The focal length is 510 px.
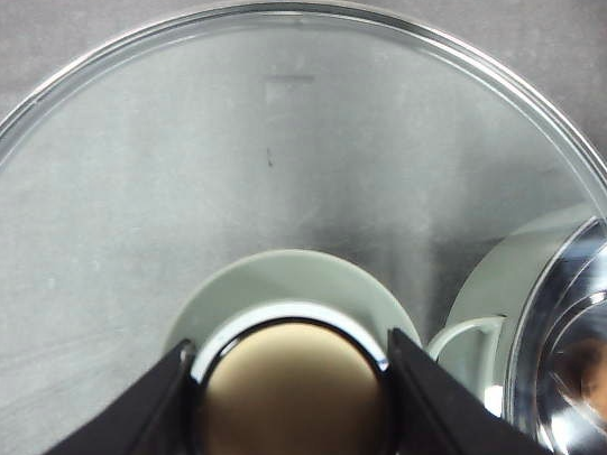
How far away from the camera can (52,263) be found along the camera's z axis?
1.303ft

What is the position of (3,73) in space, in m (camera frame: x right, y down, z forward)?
(-0.252, -0.130, 0.428)

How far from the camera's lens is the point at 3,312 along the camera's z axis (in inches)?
15.40

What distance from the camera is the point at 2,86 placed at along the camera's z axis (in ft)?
1.397

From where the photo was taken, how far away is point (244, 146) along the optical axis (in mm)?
410

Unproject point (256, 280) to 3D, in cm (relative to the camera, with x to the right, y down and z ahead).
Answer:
(-1.1, 1.2, 11.5)

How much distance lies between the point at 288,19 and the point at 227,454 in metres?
0.134

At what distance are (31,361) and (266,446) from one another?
356mm

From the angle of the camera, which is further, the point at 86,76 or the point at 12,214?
the point at 12,214

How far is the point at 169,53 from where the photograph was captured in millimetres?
427

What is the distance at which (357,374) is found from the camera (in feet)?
0.318

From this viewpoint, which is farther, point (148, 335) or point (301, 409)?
point (148, 335)

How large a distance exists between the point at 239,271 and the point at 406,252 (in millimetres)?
287

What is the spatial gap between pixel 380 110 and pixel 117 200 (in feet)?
0.731

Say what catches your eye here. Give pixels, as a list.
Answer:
- glass lid [264,170]

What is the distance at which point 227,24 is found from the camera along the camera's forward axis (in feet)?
0.552

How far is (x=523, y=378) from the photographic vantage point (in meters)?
0.245

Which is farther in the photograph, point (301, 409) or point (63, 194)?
point (63, 194)
